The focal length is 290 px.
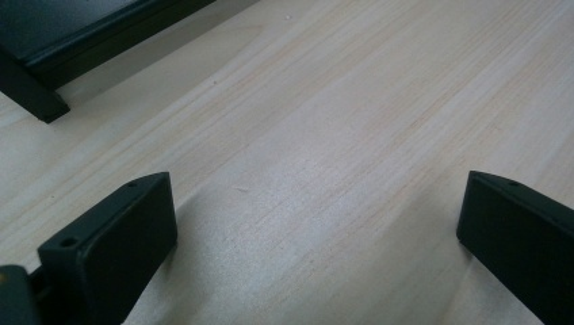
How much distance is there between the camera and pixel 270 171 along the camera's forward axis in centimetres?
14.7

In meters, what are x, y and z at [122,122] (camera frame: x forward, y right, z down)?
(0.161, -0.091, -0.022)

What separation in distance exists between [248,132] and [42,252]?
0.109 m

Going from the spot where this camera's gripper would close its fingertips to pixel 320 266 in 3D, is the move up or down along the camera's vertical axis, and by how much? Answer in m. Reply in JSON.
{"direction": "down", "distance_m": 0.037}

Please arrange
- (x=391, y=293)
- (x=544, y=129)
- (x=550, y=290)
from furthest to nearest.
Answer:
(x=544, y=129) > (x=391, y=293) > (x=550, y=290)

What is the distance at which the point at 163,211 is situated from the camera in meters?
0.091

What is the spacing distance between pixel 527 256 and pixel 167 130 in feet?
0.516

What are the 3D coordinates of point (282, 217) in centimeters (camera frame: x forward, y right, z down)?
(13.6, -0.2, 2.5)

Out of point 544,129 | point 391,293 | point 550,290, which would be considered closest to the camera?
point 550,290

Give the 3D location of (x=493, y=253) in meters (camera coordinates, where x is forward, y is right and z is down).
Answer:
(0.086, 0.061, 0.027)

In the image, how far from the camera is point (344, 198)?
0.140 meters

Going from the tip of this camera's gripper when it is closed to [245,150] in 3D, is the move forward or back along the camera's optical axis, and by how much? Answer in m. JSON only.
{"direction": "forward", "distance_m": 0.039}

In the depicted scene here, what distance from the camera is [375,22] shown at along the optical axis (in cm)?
19.7

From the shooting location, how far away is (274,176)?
146 mm

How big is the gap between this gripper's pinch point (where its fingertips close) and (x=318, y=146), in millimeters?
43

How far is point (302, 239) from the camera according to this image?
0.132 m

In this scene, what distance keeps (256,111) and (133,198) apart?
0.320 feet

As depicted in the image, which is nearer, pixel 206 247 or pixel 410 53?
pixel 206 247

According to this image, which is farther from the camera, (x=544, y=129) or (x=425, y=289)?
(x=544, y=129)

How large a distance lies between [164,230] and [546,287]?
105mm

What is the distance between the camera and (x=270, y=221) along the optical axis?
135 millimetres

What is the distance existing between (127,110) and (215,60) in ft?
0.195

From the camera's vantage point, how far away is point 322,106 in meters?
0.165

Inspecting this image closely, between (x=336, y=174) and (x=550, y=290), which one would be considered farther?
(x=336, y=174)

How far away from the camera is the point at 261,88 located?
0.171 meters

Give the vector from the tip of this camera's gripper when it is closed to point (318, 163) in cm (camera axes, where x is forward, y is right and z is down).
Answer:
(3.5, 0.6, -0.7)

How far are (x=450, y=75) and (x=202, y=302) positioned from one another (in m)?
0.180
